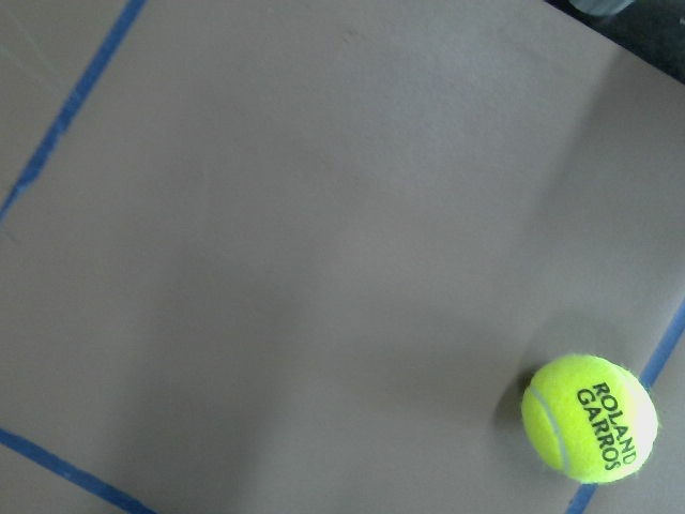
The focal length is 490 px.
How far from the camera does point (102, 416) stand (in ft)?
1.005

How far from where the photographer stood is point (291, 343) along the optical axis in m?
0.311

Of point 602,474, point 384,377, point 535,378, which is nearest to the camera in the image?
point 602,474

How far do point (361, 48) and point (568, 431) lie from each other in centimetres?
25.3

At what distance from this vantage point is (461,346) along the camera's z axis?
0.315 meters

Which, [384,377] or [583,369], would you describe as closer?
[583,369]

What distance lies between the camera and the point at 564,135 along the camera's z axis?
12.50 inches

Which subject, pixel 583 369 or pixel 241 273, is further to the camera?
pixel 241 273

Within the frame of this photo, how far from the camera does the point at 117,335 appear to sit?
30.7 cm

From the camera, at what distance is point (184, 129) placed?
1.014 ft

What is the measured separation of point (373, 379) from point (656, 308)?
0.620ft

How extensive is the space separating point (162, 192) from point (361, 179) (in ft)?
0.409

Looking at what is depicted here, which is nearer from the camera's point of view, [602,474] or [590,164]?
[602,474]

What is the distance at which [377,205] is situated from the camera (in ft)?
1.027

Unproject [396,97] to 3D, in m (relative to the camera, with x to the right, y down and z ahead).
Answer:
(0.033, -0.100, 0.313)

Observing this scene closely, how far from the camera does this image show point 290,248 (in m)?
0.311

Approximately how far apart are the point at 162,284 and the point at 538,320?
239 mm

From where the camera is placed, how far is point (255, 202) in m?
0.310

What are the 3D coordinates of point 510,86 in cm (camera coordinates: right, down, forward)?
(10.6, -10.8, 31.6)

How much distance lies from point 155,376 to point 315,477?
0.118 m

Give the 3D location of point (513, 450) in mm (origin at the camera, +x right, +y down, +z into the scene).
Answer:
(108, 124, 315)

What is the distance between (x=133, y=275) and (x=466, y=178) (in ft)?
0.714

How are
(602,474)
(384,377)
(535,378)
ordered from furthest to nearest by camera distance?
(384,377), (535,378), (602,474)
